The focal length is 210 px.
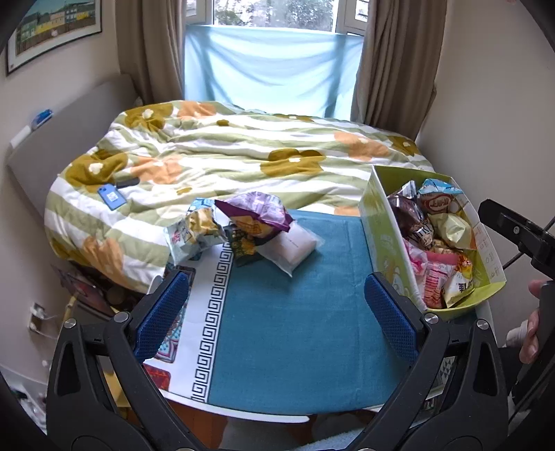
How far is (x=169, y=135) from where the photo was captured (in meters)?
1.02

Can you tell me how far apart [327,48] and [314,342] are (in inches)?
61.97

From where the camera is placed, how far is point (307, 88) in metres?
1.32

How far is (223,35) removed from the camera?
1057 mm

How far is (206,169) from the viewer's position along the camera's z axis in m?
0.90

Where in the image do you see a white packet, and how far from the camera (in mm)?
(295, 248), 393 mm

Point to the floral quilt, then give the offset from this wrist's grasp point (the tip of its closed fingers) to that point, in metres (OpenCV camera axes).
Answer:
[225, 153], offset (-0.249, -0.323, 0.850)

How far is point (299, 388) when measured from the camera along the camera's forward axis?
246 millimetres

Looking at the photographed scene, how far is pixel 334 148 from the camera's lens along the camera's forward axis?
100.6cm

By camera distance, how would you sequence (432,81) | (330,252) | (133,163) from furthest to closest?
1. (432,81)
2. (133,163)
3. (330,252)

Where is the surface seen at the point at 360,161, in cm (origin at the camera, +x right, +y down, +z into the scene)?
(40.8, -25.4, 98.1)

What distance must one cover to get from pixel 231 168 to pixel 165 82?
0.91 m

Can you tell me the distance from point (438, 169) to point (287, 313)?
1.31 meters

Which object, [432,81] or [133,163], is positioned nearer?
[133,163]

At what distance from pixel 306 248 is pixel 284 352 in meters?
0.20

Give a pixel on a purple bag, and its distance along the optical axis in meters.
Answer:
(258, 212), 0.387 meters

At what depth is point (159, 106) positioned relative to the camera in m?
1.05

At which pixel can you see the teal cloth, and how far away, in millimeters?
(295, 330), 317 millimeters

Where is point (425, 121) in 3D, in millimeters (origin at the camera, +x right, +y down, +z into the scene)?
(1056, -662, 1169)

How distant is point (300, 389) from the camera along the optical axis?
0.25m
